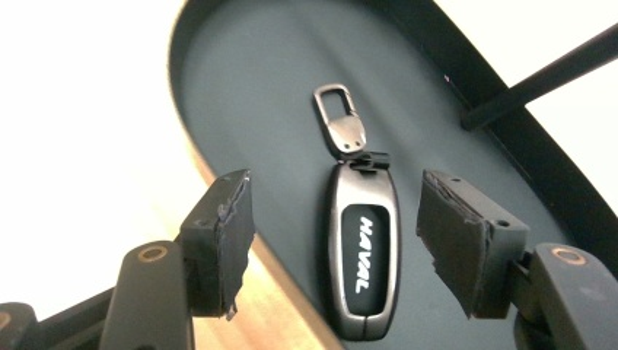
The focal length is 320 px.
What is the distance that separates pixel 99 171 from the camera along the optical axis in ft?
0.54

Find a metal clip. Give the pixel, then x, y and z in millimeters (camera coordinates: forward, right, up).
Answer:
(338, 121), at (186, 18, 31)

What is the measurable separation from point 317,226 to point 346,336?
5.6 centimetres

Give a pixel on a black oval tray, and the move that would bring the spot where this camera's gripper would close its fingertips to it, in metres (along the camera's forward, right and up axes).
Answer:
(241, 94), offset (0.073, -0.048, 0.054)

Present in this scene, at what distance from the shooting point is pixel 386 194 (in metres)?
0.17

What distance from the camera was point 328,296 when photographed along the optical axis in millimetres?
160

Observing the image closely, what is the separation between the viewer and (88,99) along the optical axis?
6.79 inches

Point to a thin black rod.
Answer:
(538, 78)

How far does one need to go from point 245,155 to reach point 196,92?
47 mm

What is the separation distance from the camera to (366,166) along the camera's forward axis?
167 mm

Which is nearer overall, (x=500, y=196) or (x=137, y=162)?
(x=137, y=162)

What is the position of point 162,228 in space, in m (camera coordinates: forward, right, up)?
(0.163, -0.075, -0.028)

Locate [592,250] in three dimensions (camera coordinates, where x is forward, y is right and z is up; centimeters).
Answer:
(18.9, 17.1, -4.5)

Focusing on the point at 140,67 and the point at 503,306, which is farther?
the point at 140,67

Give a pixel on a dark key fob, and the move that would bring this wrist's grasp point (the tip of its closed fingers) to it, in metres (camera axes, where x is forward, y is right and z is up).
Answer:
(362, 263), offset (0.046, 0.018, -0.038)

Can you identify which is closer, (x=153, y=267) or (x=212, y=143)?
(x=153, y=267)

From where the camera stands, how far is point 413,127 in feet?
0.64

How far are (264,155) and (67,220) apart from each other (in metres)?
0.10

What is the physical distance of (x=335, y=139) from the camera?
18.1 cm

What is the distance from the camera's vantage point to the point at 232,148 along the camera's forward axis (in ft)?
0.58

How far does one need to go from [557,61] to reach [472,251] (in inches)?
4.82
